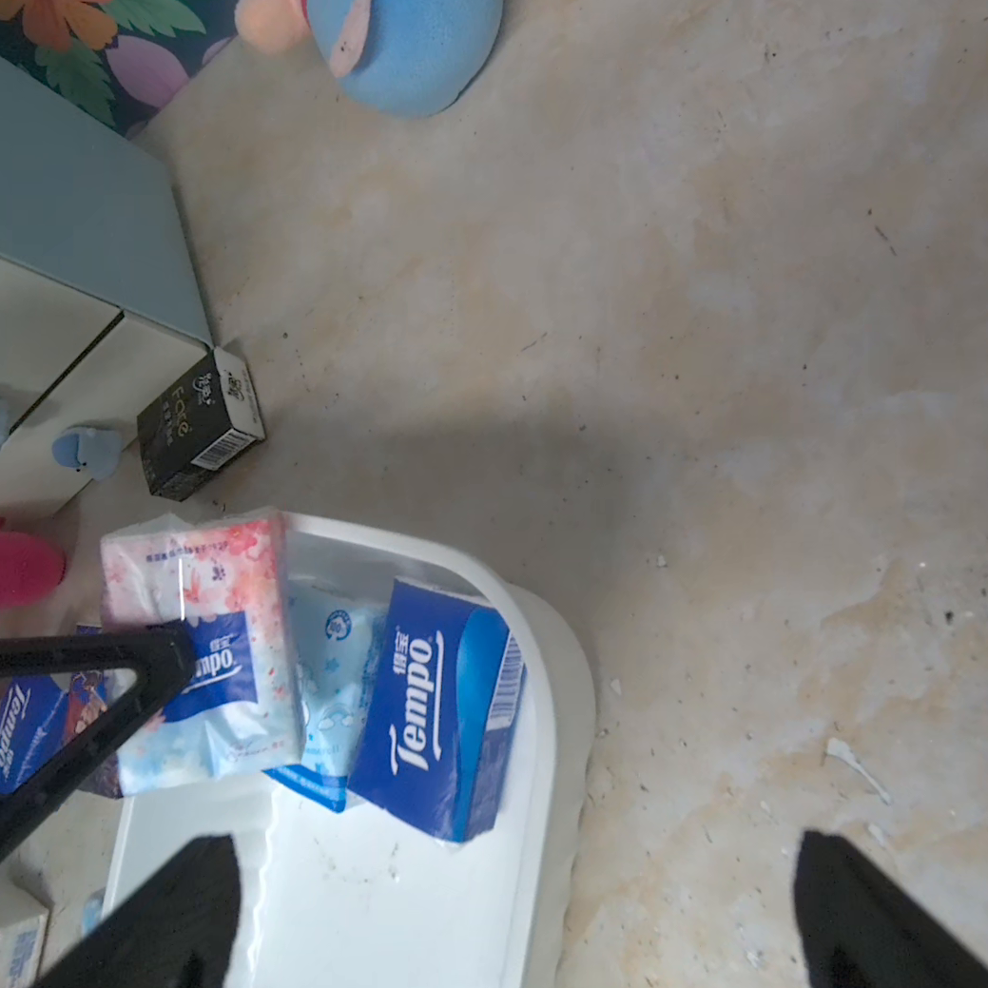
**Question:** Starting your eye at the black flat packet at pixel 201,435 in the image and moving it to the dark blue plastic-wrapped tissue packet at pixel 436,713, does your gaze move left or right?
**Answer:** right

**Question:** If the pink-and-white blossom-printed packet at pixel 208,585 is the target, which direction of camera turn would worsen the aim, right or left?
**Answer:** right

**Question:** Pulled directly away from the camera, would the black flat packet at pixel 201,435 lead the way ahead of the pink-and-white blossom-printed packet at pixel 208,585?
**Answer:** yes

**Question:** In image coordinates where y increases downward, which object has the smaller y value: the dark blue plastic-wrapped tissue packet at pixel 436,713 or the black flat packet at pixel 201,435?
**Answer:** the black flat packet

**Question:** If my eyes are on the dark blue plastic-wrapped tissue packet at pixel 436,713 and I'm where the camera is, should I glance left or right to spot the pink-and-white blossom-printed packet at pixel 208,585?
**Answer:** left

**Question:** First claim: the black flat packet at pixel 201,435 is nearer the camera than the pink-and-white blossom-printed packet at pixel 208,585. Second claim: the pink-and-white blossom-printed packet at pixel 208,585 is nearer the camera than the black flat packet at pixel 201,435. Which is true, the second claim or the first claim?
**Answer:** the second claim

